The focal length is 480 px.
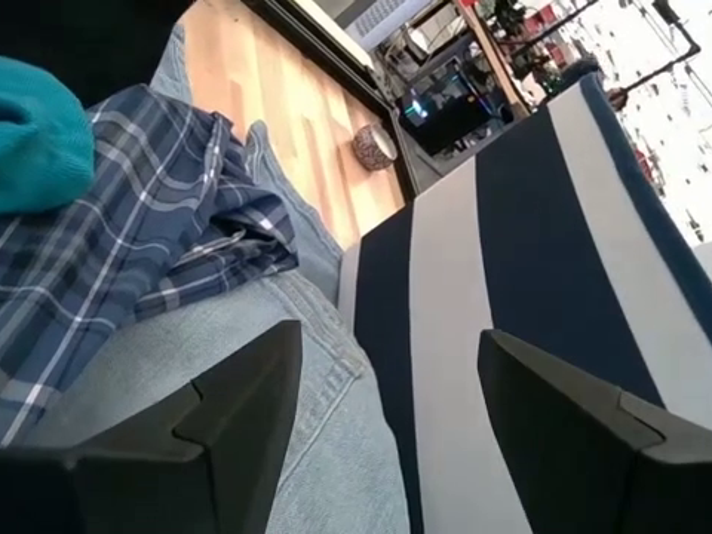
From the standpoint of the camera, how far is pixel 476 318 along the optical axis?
0.284 metres

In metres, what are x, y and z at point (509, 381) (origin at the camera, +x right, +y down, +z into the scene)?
(0.029, 0.022, 0.092)

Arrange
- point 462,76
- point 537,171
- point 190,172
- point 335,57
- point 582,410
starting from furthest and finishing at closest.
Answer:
1. point 462,76
2. point 335,57
3. point 537,171
4. point 190,172
5. point 582,410

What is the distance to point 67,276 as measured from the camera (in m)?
0.150

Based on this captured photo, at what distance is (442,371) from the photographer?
28.4 centimetres

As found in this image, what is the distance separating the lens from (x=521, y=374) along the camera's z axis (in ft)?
0.285

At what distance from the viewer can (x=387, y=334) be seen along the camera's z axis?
34.7cm

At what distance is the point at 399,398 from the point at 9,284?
22.2 centimetres

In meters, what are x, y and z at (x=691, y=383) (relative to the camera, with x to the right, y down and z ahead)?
(0.125, 0.043, 0.181)

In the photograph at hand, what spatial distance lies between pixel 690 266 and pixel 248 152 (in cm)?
33.5

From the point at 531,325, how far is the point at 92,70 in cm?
27.4

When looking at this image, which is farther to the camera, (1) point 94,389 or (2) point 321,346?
(2) point 321,346

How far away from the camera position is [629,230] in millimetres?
231

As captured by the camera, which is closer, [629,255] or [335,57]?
[629,255]

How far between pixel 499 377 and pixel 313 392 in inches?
5.01

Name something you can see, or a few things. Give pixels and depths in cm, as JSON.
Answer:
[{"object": "light blue denim", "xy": [189, 344], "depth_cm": 19.2}, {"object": "navy bin", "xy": [543, 254], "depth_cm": 26.8}]

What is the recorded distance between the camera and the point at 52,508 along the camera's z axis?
3.6cm

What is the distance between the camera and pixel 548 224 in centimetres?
27.7
